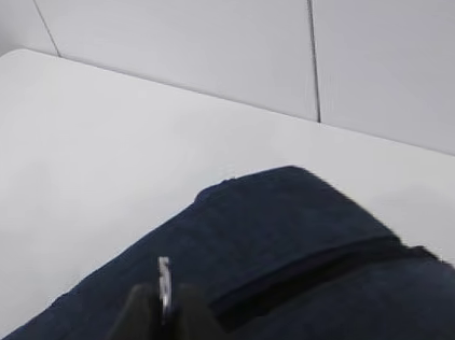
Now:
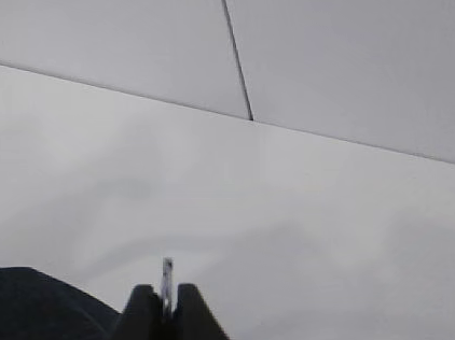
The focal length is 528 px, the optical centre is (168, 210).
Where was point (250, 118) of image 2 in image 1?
[318, 120]
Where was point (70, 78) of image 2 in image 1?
[144, 76]
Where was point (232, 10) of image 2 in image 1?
[316, 22]
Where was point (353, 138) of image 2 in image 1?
[415, 142]
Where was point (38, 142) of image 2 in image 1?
[117, 133]
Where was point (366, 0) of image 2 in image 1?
[443, 20]
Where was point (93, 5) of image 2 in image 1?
[181, 12]
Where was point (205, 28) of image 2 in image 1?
[287, 37]
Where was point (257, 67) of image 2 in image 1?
[331, 74]
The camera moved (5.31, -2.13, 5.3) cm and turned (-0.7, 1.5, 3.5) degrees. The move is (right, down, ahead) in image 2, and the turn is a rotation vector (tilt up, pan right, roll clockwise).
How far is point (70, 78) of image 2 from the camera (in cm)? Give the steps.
Same point in image 1: (144, 76)
Lens distortion: small
With the camera's turn undone = (144, 76) rotated by (0.7, -1.5, -3.5) degrees = (122, 71)
Disparity in x = 122 - 70 = 52 px
Pixels from centre = 122 - 168 = -46 px
Depth = (focal length × move right - pixels from centre × move ahead) / disparity = (528 × 5.31 - (-46) × 5.3) / 52 = (2803.68 - (-243.8)) / 52 = 3047.48 / 52 = 58.6 cm
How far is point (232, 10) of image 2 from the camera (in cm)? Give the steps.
Same point in image 1: (316, 22)
Lens distortion: small
With the camera's turn undone = (316, 22) rotated by (0.7, -1.5, -3.5) degrees = (290, 8)
Disparity in x = 290 - 232 = 58 px
Pixels from centre = 290 - 168 = 122 px
Depth = (focal length × move right - pixels from centre × move ahead) / disparity = (528 × 5.31 - 122 × 5.3) / 58 = (2803.68 - 646.6) / 58 = 2157.08 / 58 = 37.2 cm
